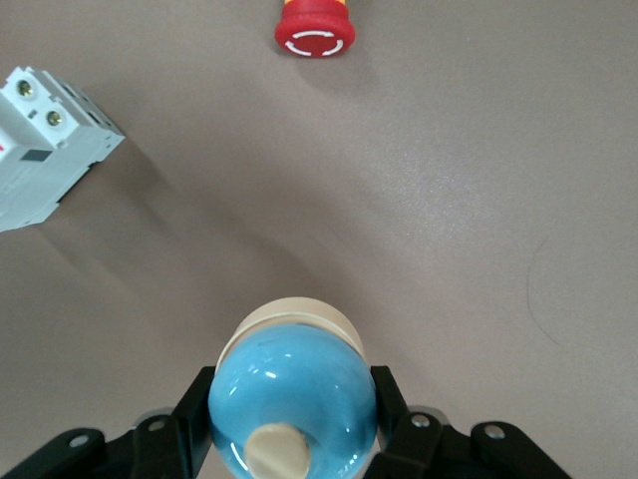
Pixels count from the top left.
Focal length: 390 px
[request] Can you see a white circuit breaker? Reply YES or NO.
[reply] YES
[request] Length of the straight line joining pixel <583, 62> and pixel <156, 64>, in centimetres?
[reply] Around 22.2 cm, point to point.
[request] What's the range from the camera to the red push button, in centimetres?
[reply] I'd say 17.6 cm.
